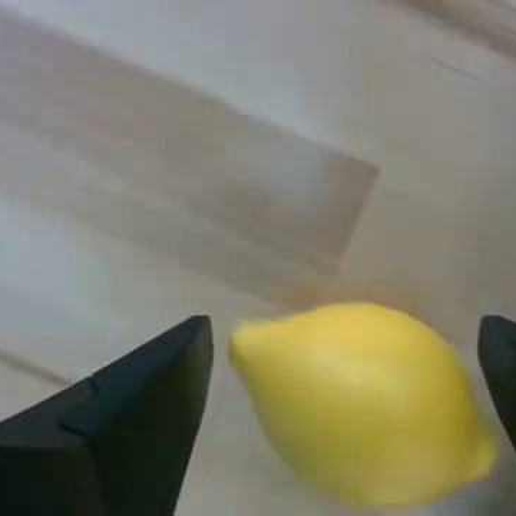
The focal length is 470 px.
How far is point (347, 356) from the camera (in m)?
0.10
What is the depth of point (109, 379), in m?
0.07
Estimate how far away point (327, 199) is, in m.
0.12
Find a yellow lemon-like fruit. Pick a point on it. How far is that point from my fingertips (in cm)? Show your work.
Where the fingertips would meet: pixel (359, 335), depth ≈ 10.9 cm
Yellow lemon-like fruit: pixel (356, 379), depth ≈ 10.3 cm
Forward = object depth − fingertip depth = 10.3 − 10.9 = -0.6 cm
Right of the fingertips ≈ -0.1 cm
Down from the fingertips ≈ 0.9 cm
Straight-line distance = √(forward² + right² + down²) = √((-0.6)² + (-0.1)² + 0.9²) = 1.1 cm
